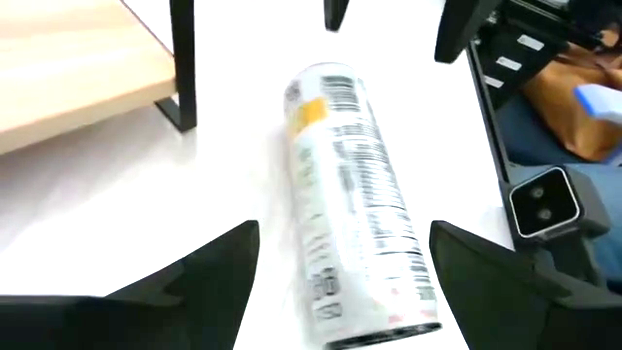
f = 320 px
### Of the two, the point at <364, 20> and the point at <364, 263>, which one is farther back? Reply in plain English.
That's the point at <364, 20>.

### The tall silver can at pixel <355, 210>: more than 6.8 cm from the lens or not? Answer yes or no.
Yes.

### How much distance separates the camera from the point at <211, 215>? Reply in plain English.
Maybe 17.8 cm.

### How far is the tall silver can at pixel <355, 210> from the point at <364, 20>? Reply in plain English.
I get 29.6 cm.

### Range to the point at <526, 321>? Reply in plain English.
6.3 cm from the camera.

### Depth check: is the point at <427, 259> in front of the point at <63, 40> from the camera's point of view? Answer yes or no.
No.

